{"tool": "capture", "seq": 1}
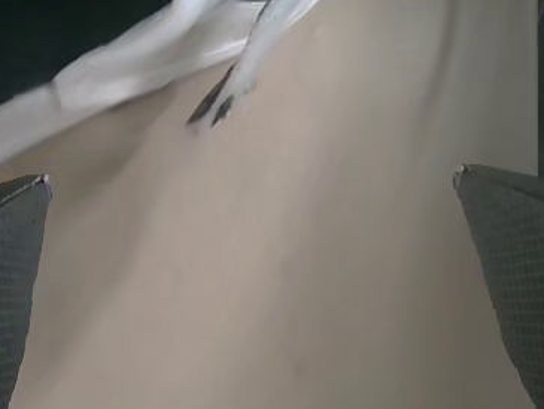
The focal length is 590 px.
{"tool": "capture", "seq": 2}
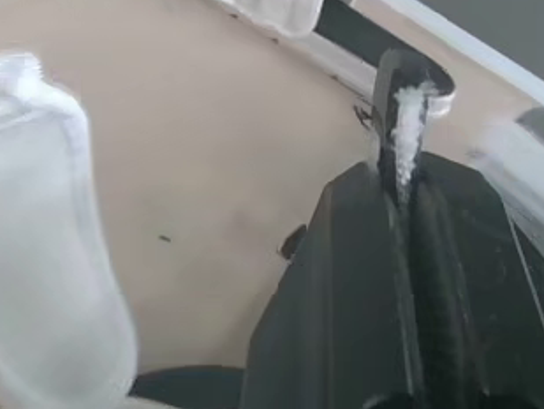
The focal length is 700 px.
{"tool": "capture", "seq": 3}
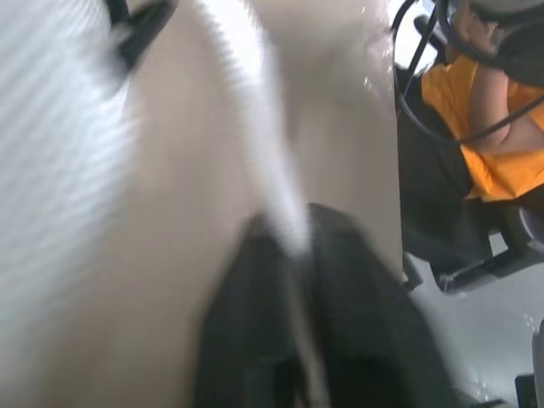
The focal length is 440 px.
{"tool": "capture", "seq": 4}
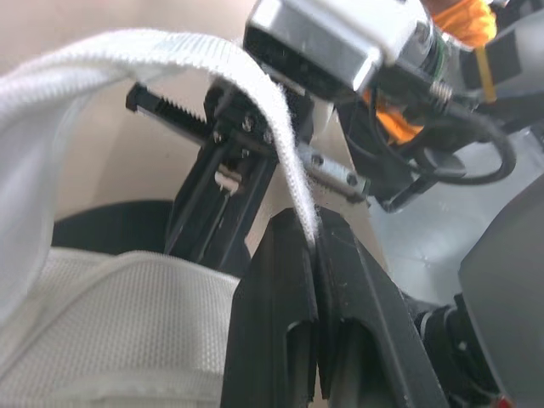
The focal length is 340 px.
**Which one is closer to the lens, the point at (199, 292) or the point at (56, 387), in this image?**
the point at (56, 387)

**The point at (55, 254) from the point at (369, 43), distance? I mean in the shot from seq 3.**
23.5 cm

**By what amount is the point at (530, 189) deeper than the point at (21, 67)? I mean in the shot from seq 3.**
81.0 cm

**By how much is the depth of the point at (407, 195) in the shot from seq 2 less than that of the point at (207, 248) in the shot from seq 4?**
4.0 cm

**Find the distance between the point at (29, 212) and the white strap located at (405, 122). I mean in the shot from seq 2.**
11.1 cm

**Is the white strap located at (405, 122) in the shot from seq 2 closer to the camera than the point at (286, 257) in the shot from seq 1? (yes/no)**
yes

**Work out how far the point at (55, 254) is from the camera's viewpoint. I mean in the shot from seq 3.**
10.6 cm

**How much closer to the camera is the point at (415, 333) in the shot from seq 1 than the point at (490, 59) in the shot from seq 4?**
10.7 cm

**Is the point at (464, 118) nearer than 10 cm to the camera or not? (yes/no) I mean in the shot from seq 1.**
no

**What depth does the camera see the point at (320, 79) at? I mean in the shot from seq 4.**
10.6 cm

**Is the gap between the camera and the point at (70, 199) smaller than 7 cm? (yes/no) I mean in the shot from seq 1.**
no

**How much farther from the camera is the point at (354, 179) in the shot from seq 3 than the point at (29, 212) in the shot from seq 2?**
3.2 cm

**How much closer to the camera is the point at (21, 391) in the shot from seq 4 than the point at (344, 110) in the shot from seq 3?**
14.4 cm

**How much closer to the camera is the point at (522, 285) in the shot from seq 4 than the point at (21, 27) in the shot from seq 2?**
11.3 cm

